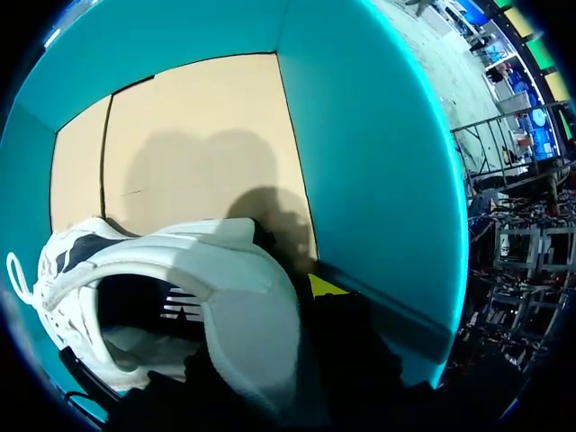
Input: Find the depth of pixel (x=166, y=153).
[A] 61 millimeters
[B] 93 millimeters
[C] 40 millimeters
[D] 142 millimeters
Output: D
Input: how far pixel (x=166, y=153) from pixel (x=314, y=223)
[A] 149 millimeters
[B] 311 millimeters
Output: A
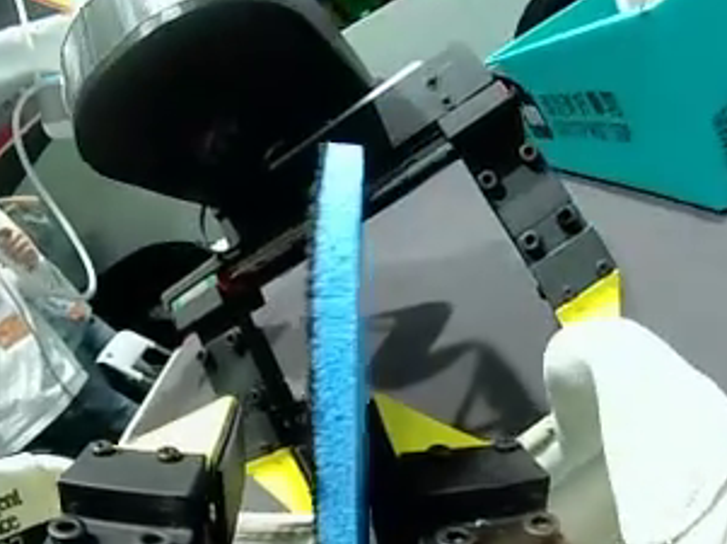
Input: Find the depth of pixel (x=440, y=313).
[A] 92 millimeters
[B] 199 millimeters
[C] 42 millimeters
[D] 431 millimeters
Output: D
Input: how far pixel (x=631, y=390) from pixel (x=141, y=175)
[A] 265 millimeters
[B] 128 millimeters
[C] 62 millimeters
[D] 30 millimeters
Output: B
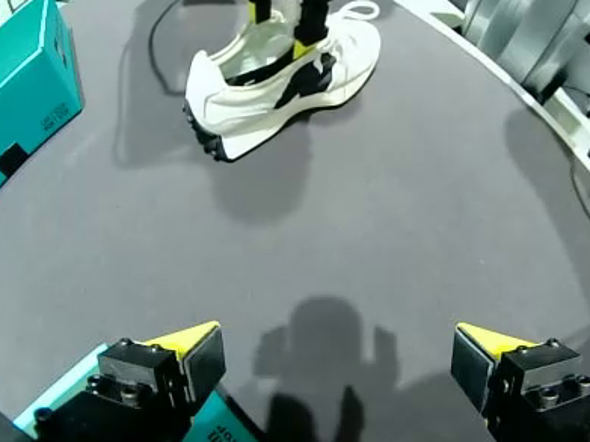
Input: Find the depth of pixel (x=483, y=285).
[A] 306 millimeters
[B] 75 millimeters
[C] 151 millimeters
Output: A
Input: how far pixel (x=397, y=3) from the shoe at (x=258, y=94)
[A] 210 millimeters
[B] 440 millimeters
[C] 100 millimeters
Output: B
